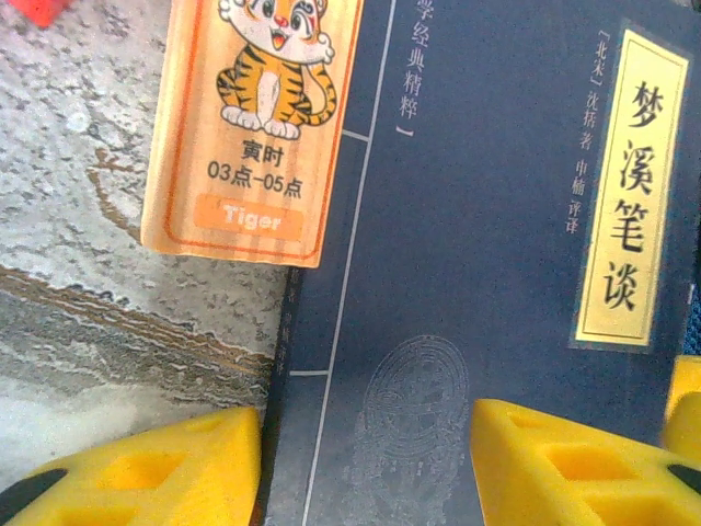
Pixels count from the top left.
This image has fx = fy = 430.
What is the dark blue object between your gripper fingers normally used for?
Reading
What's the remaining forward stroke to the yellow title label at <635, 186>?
The axial distance from the jaws to the yellow title label at <635, 186> is 5.9 cm.
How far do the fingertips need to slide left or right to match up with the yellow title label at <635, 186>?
To line the gripper up with the yellow title label at <635, 186>, it needs to move 8.3 cm right.
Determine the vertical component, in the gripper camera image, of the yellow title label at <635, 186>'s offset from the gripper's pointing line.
Seen from the wrist camera, the yellow title label at <635, 186> sits off the gripper axis vertically, at 3.7 cm up.
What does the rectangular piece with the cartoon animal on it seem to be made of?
It seems to be made of light-coloured wood.
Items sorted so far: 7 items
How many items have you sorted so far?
I have sorted 7 items so far.
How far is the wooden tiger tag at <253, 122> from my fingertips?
Straight-line range from the fingertips to the wooden tiger tag at <253, 122>: 6.5 cm.
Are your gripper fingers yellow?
Yes, they're yellow.
